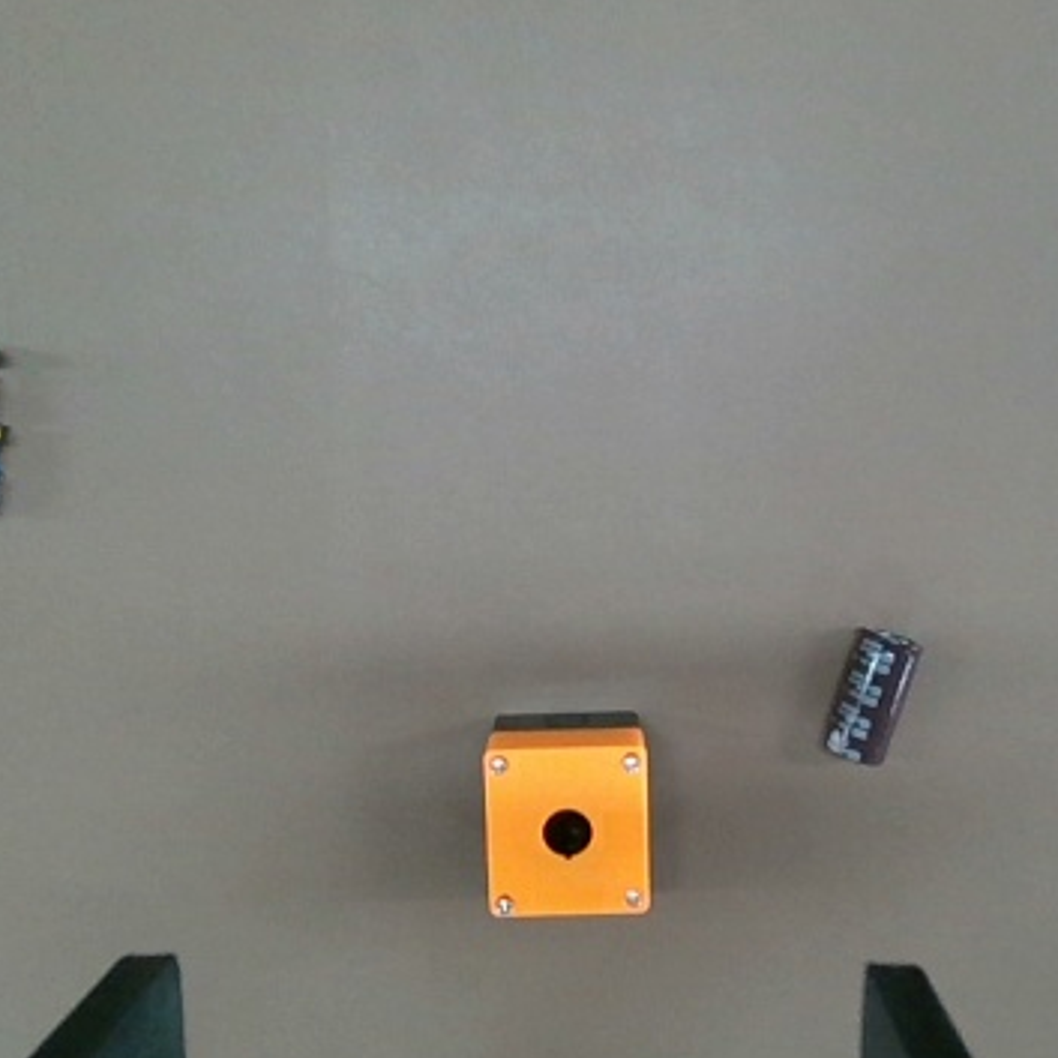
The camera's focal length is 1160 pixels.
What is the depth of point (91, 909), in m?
0.580
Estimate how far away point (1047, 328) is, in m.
0.549
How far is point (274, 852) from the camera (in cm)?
57.8
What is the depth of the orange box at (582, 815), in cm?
51.9
